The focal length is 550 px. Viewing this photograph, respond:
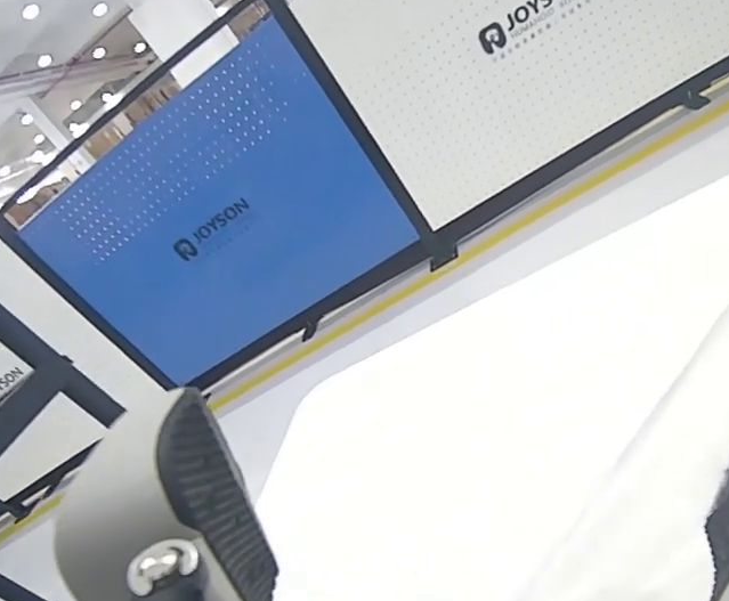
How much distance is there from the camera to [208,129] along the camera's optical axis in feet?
7.395

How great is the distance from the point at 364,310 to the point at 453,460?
2.082m

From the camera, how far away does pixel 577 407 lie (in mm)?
265

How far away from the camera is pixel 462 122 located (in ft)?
6.920

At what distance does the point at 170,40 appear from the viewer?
4878mm

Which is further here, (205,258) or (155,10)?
(155,10)

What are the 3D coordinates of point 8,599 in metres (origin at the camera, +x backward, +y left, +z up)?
(-0.696, 0.456, -0.374)

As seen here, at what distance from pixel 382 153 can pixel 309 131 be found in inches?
10.82

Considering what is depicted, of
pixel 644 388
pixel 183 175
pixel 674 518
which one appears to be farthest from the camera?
pixel 183 175

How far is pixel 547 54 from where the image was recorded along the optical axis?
1973 mm

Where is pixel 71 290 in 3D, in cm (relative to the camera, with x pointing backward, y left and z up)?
(-259.1, 124.7, 3.3)

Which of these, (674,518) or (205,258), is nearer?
(674,518)

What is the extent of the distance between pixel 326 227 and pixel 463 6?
3.010 ft

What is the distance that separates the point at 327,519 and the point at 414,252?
2.065 meters

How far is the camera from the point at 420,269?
2.368 meters

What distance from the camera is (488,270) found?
1943 millimetres

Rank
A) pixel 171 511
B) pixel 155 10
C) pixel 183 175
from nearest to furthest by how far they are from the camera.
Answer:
1. pixel 171 511
2. pixel 183 175
3. pixel 155 10

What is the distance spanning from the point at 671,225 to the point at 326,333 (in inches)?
84.42

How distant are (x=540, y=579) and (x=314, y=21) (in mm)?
2141

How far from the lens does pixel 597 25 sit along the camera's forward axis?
6.278 ft

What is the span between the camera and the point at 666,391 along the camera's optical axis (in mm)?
225

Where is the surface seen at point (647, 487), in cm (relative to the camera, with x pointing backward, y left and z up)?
(-19.6, -11.3, -7.3)

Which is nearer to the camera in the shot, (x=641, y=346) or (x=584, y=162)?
(x=641, y=346)
